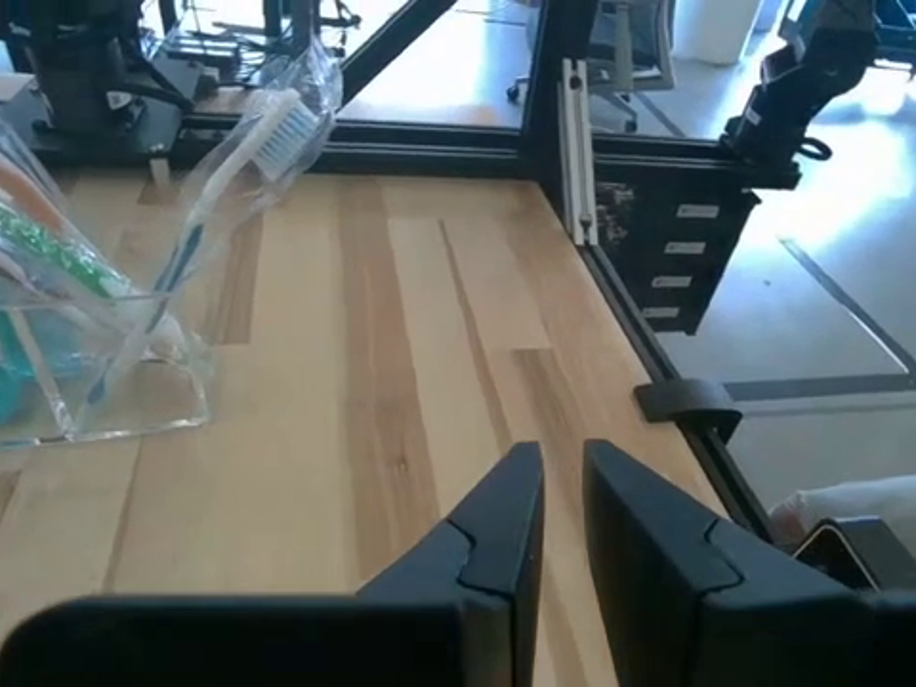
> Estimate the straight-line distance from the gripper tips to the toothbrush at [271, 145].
The toothbrush at [271, 145] is 7 inches away.
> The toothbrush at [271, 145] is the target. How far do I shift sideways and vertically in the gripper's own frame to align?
Shift 4 inches left and 2 inches up.
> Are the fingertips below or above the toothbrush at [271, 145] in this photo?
In the photo, the fingertips are below the toothbrush at [271, 145].
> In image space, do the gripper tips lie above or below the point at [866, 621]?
The gripper tips appear above the point at [866, 621] in the photo.
